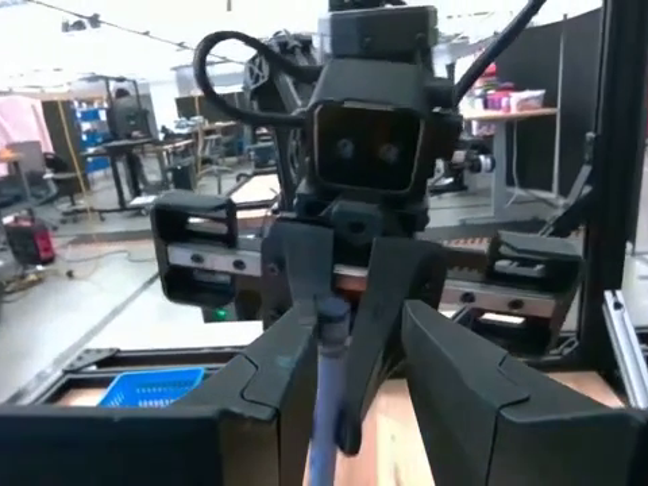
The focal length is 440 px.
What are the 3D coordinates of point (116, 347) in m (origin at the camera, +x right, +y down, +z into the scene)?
(-0.333, 0.168, 0.700)

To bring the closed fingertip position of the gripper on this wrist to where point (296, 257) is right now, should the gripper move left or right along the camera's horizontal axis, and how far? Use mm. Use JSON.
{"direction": "left", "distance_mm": 21}

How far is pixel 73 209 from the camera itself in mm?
4836

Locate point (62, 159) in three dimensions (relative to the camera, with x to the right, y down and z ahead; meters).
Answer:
(-2.740, -0.870, 4.567)

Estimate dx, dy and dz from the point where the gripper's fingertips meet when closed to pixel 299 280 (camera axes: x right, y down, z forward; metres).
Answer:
(-0.020, -0.006, 0.055)

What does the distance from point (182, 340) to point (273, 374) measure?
0.703 meters

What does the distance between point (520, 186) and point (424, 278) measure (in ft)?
14.917

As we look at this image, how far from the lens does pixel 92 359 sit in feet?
2.181

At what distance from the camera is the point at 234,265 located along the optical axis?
20.1 centimetres

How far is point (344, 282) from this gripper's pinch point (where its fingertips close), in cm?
7.0

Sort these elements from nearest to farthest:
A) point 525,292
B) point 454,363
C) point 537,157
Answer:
1. point 454,363
2. point 525,292
3. point 537,157

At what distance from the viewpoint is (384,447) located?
18.44 inches

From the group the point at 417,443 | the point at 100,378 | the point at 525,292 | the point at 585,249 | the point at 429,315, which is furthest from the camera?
the point at 100,378

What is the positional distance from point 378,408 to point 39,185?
202.07 inches

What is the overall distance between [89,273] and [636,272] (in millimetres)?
4174

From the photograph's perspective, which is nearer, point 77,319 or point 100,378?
point 100,378

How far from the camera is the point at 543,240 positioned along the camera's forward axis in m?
0.175

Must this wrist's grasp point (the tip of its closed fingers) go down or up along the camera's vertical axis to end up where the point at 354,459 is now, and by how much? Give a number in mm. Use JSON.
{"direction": "down", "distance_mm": 208}

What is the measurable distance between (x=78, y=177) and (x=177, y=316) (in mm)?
2749

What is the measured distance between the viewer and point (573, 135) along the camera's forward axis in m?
3.541

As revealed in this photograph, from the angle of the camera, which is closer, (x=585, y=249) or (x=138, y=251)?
(x=585, y=249)

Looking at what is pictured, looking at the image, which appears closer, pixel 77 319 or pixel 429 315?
pixel 429 315

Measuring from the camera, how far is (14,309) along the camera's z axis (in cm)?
320.9

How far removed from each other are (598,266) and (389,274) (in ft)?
1.516

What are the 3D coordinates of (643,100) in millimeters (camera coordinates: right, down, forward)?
(338, -151, 457)

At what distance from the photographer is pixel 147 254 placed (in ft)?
13.722

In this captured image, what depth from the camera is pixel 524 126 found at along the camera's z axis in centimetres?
402.5
